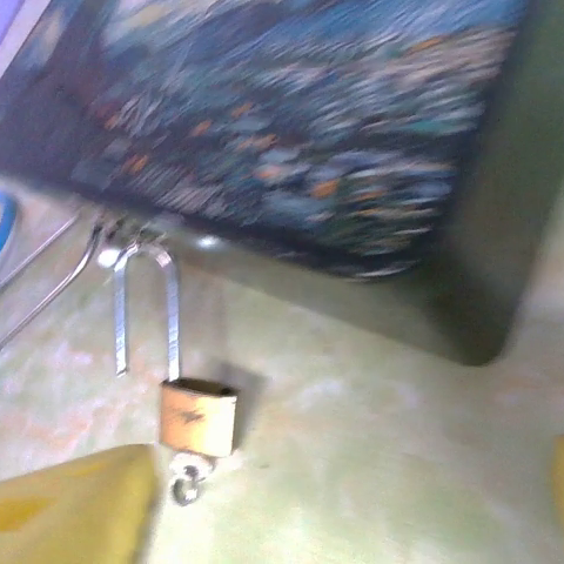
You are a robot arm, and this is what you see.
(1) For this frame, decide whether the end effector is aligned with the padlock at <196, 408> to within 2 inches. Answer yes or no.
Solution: no
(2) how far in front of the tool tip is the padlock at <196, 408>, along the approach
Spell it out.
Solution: three inches
